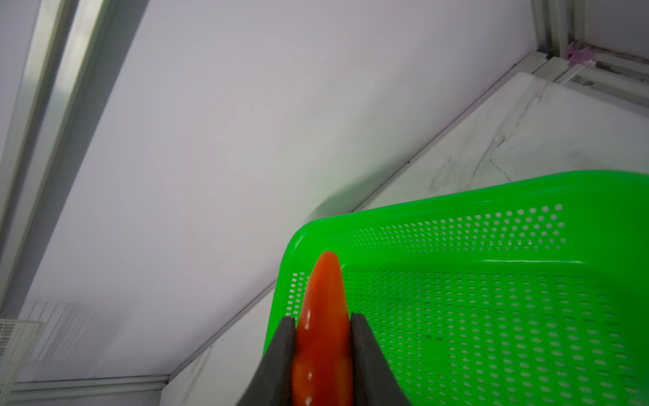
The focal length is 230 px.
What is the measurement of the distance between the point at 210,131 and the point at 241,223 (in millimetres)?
162

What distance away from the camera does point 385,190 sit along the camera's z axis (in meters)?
0.385

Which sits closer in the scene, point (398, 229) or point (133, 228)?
point (398, 229)

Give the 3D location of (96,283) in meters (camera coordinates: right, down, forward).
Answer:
(-0.390, 0.143, 0.396)

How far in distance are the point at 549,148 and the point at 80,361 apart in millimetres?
988

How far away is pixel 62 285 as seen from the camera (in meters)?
0.377

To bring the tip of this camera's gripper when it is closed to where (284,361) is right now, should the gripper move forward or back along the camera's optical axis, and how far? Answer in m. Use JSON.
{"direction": "back", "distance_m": 0.026}

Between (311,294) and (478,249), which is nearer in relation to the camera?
(311,294)

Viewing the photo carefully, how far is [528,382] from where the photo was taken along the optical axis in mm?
199

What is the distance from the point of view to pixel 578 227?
0.175 metres

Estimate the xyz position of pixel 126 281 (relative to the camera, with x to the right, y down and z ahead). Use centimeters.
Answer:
(-35.0, 14.4, 40.9)

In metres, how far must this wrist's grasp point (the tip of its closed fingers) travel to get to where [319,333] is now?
0.023

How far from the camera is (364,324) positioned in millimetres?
84

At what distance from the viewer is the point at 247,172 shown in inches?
12.90

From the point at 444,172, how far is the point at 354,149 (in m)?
0.132

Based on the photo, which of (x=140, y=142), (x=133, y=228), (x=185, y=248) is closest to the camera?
(x=140, y=142)

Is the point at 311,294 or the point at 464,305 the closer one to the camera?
the point at 311,294

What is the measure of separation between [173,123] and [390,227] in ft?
0.891

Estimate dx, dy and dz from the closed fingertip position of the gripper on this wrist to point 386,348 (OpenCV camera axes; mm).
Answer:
(86, 132, 195)

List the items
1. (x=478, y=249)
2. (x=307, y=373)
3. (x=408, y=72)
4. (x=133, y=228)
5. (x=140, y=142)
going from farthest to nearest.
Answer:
(x=133, y=228) → (x=408, y=72) → (x=140, y=142) → (x=478, y=249) → (x=307, y=373)

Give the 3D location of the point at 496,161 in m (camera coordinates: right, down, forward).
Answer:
(0.219, -0.040, 0.282)

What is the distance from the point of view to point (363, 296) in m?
0.338

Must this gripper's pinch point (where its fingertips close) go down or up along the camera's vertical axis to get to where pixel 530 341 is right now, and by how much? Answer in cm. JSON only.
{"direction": "down", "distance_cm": 7.4}

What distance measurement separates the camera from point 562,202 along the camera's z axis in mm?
165

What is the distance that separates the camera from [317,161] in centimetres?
34.7

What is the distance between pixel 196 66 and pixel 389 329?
366 millimetres

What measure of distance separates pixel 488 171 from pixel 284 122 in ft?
0.868
